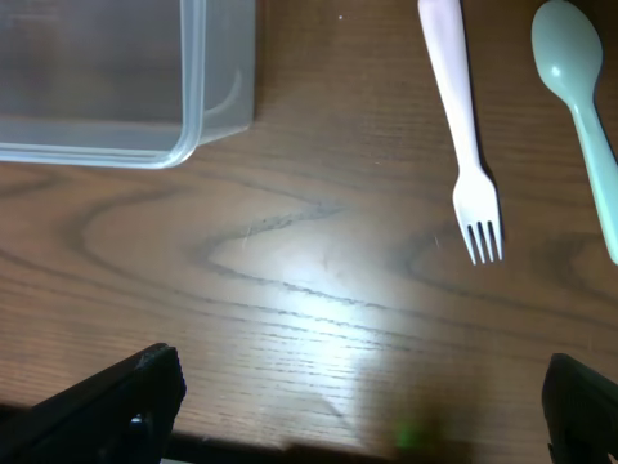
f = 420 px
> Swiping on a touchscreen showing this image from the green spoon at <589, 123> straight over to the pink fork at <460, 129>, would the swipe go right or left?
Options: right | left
left
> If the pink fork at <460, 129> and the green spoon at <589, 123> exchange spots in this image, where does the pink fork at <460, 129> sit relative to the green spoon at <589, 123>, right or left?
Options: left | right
right
